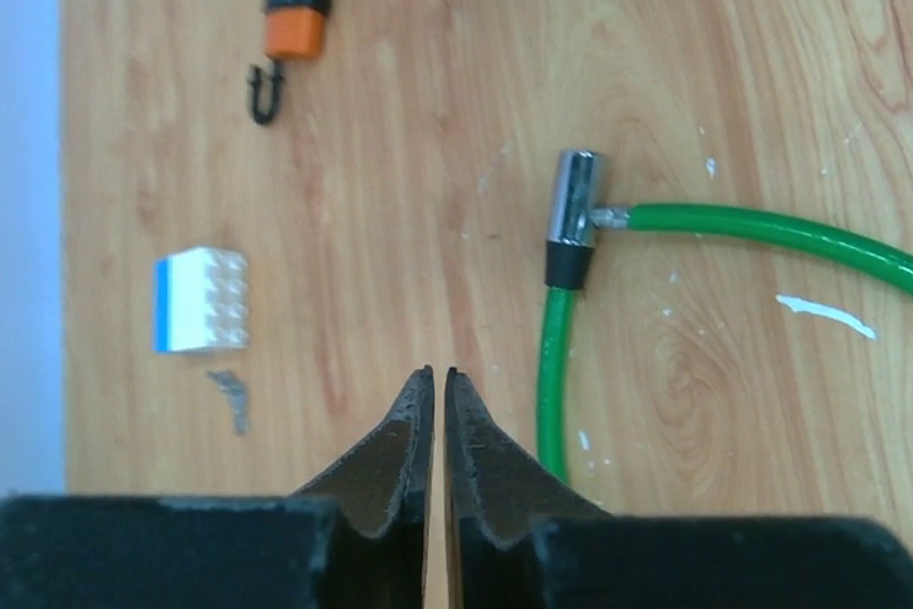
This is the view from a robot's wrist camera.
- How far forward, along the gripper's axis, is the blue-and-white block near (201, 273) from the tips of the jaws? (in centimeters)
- roughly 18.7cm
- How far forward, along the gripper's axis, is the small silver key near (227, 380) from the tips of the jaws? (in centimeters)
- roughly 14.7cm
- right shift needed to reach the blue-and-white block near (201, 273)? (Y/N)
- N
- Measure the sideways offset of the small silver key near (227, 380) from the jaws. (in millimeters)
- 146mm to the left
